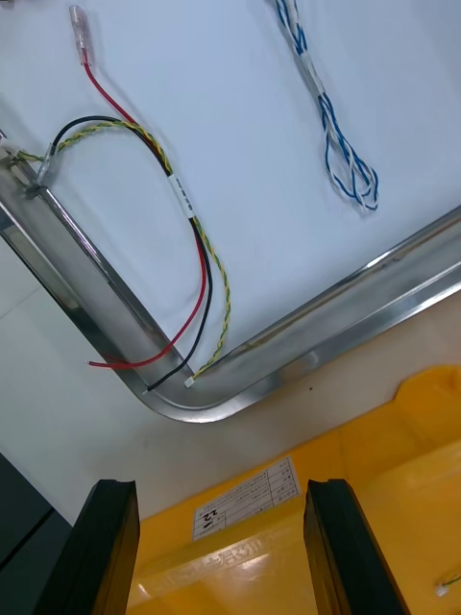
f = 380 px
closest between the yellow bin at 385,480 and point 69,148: The yellow bin at 385,480.
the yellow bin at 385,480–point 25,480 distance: 10 inches.
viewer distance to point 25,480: 11 inches.
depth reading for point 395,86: 7 inches.
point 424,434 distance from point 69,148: 9 inches.
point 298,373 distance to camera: 7 inches.
